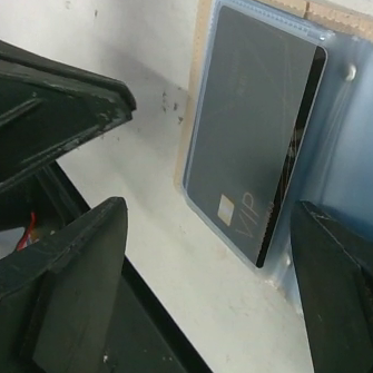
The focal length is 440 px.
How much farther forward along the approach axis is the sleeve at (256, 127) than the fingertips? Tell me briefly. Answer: The sleeve at (256, 127): 2.5 centimeters.
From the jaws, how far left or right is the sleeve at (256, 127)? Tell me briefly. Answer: Roughly 1.7 centimeters to the right for the sleeve at (256, 127).
